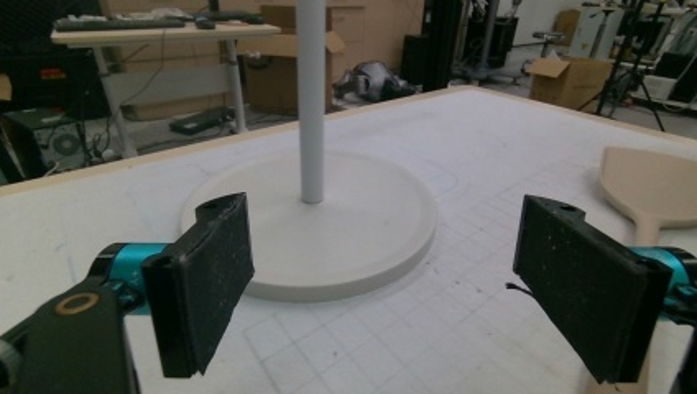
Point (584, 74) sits 2.49 meters from the camera.
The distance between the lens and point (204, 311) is 0.07 meters.
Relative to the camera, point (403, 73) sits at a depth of 3.16 meters.
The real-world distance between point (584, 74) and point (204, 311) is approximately 3.08 meters.
